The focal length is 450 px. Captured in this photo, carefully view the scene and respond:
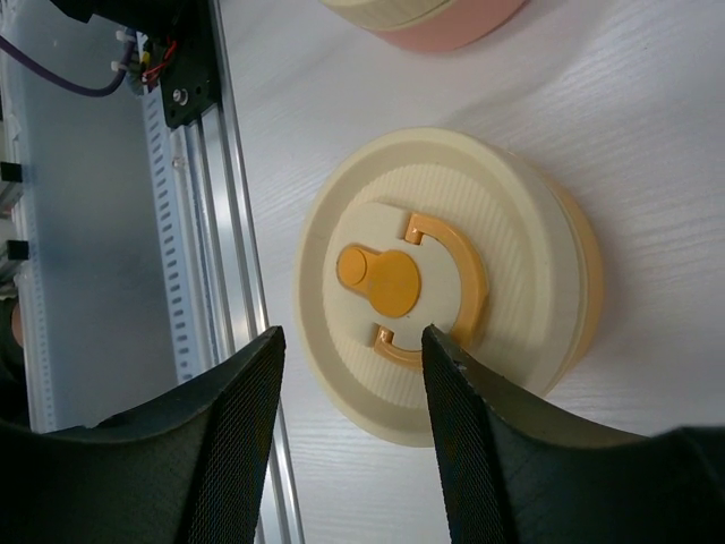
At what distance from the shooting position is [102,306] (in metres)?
0.494

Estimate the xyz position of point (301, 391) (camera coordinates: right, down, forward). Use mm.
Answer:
(-40, 77, 295)

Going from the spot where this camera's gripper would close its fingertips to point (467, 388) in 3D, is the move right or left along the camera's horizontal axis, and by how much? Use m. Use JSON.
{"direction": "right", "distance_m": 0.026}

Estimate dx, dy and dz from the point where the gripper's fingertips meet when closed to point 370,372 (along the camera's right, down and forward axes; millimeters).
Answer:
(7, 18, 25)

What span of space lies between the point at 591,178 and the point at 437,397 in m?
0.120

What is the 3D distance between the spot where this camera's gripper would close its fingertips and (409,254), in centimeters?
3.7

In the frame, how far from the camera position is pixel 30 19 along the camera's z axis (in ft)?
2.141

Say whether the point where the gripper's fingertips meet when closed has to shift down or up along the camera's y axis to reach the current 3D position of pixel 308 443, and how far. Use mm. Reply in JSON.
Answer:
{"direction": "down", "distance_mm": 91}

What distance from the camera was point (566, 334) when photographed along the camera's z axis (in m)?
0.135

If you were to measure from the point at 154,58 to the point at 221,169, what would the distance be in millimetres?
146

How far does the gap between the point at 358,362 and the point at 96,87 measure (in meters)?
0.503

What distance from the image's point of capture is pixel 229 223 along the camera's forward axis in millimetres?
342

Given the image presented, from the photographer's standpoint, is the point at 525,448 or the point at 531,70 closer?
the point at 525,448

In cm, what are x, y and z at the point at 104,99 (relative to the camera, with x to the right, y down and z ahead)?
(-28.3, -19.4, 48.2)

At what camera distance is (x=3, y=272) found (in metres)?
0.697

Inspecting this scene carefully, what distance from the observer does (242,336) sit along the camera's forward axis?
0.333 m

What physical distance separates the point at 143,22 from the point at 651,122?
1.196 ft

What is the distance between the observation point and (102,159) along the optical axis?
48.9 cm

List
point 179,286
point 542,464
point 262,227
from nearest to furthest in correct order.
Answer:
point 542,464 < point 262,227 < point 179,286

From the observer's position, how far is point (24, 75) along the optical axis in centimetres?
67.4

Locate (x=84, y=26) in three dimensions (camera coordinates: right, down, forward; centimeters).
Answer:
(-32.7, -29.3, 51.7)

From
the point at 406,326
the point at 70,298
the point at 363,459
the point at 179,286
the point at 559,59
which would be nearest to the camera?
the point at 406,326

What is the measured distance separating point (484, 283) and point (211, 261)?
26.8 centimetres

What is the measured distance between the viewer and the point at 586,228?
17.0 centimetres

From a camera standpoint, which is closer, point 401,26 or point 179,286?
point 401,26

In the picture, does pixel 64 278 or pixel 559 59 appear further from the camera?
pixel 64 278

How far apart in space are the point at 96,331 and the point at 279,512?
1.079 feet
